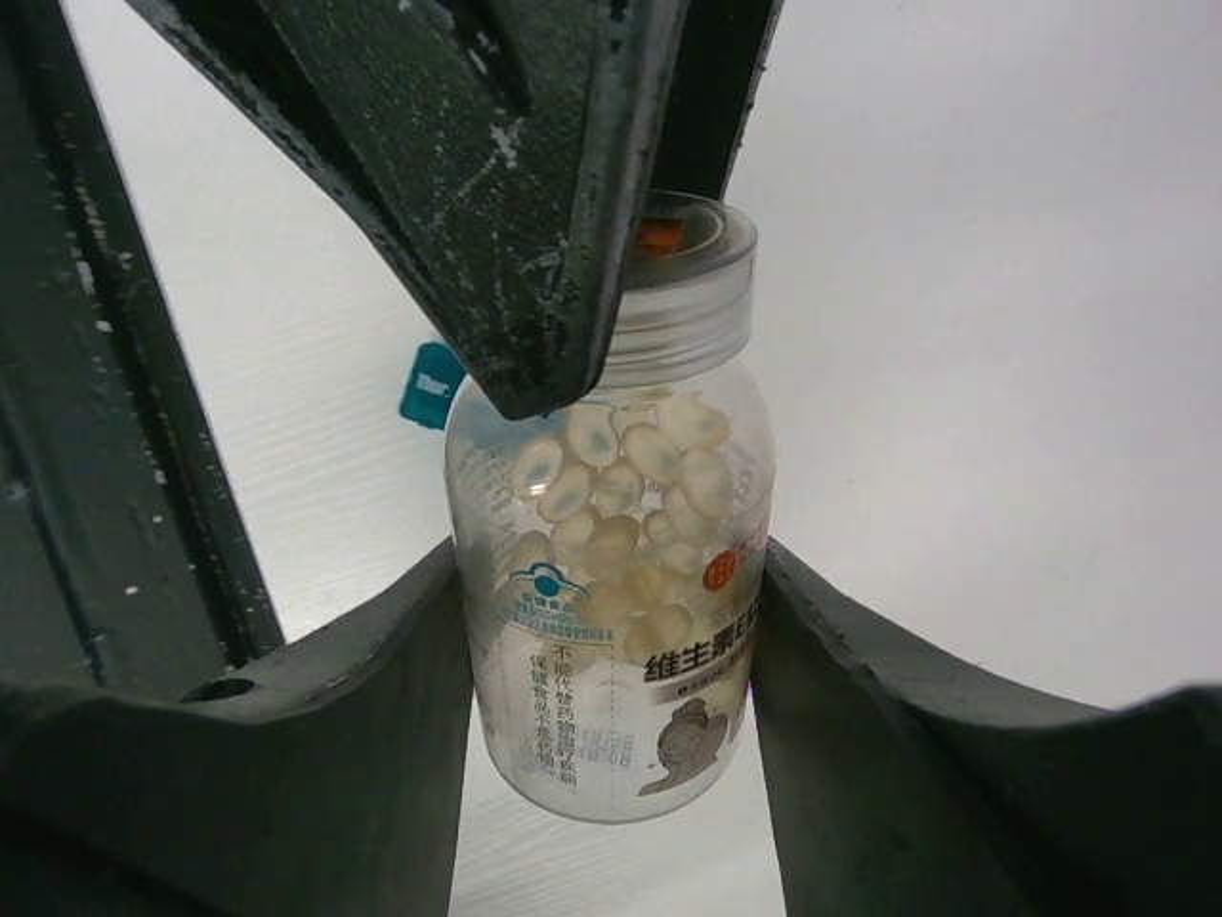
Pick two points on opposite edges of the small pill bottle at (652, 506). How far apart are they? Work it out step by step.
Real size ~ 4.9 cm
Edges: (453, 524), (769, 496)
Apparent size = sqrt((769 - 453)**2 + (524 - 496)**2) = 317 px
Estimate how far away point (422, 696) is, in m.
0.099
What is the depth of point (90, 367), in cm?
35.7
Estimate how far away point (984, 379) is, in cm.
42.3
